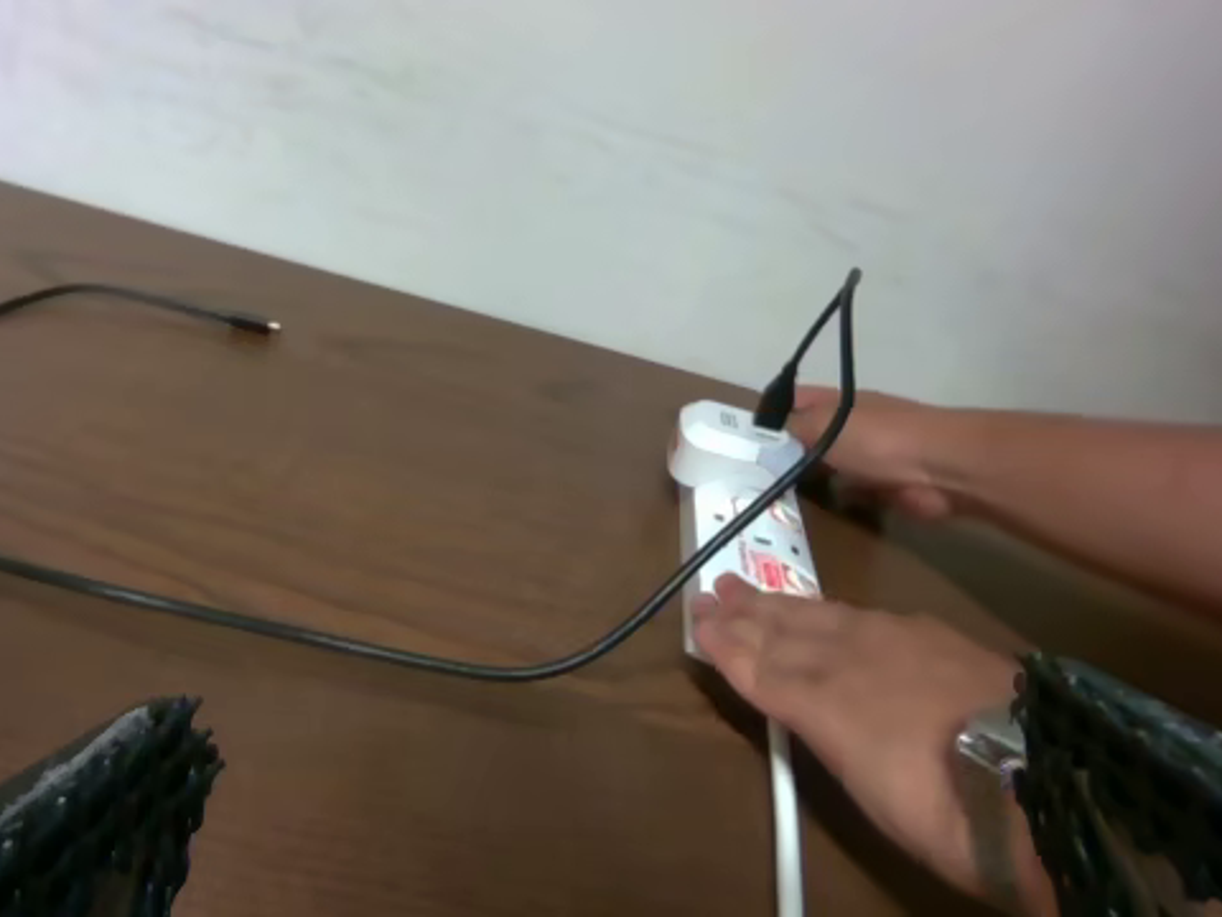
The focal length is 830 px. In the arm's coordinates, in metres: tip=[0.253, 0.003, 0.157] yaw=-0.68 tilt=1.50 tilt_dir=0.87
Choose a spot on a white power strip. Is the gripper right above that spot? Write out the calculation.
White power strip: at (731, 457)
Spot straight below the gripper: below the image
Error right in the image ≈ 0.106 m
Error up in the image ≈ 0.312 m
Image right, in the arm's axes = (cos(yaw), sin(yaw)) = (cos(-0.68), sin(-0.68)) = (0.778, -0.629)
Image up, in the arm's axes = (-sin(yaw), cos(yaw)) = (0.629, 0.778)
Move = error right × image right + error up × image up = 0.106 × (0.778, -0.629) + 0.312 × (0.629, 0.778) = (0.279, 0.176) m
Target = tip + move = (0.253, 0.003) + (0.279, 0.176) = (0.532, 0.179) m
Length of the move = √(0.279² + 0.176²) = 0.330 m
Lined up (within 0.02 m)? 0.330 ≥ 0.02, so no
